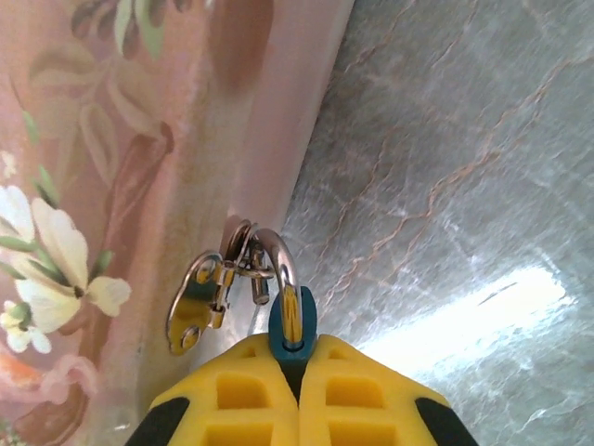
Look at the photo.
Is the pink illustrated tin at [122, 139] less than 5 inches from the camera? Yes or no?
Yes

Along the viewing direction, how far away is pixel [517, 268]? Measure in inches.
About 5.1 inches from the camera.

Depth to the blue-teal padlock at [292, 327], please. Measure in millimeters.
Close to 78 millimeters.

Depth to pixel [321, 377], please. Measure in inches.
Looks like 2.8 inches.

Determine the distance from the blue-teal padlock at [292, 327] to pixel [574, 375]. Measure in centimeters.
Best guess: 12.2 centimeters.

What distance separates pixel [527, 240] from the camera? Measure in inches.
It's 5.0 inches away.

